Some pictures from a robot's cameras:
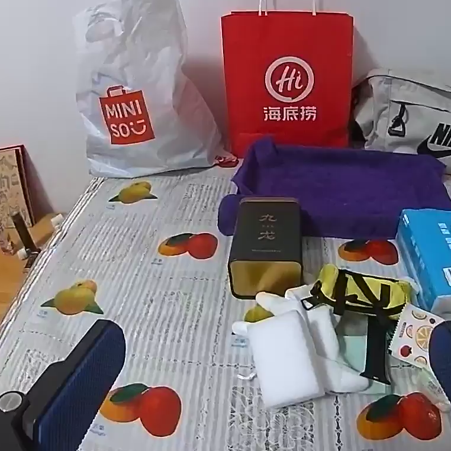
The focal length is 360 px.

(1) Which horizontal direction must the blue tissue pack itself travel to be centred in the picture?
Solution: Left
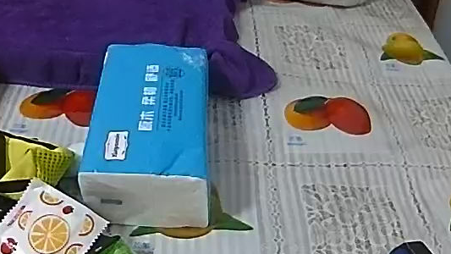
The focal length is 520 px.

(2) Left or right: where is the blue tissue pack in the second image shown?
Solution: Left
